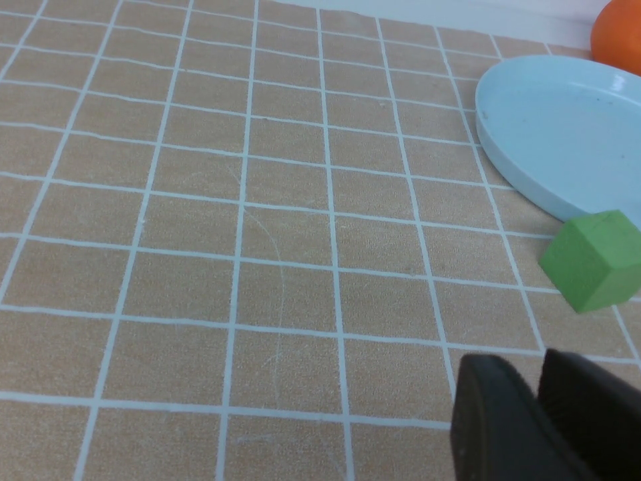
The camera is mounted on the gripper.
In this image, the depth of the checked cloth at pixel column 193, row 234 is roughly twenty-nine centimetres.
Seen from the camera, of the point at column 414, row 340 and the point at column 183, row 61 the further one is the point at column 183, row 61.
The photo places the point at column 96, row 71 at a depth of thirty-six centimetres.
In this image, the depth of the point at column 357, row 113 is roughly thirty-nine centimetres.
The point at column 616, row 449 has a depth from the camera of nine centimetres.
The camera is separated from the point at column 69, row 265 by twenty-six centimetres.
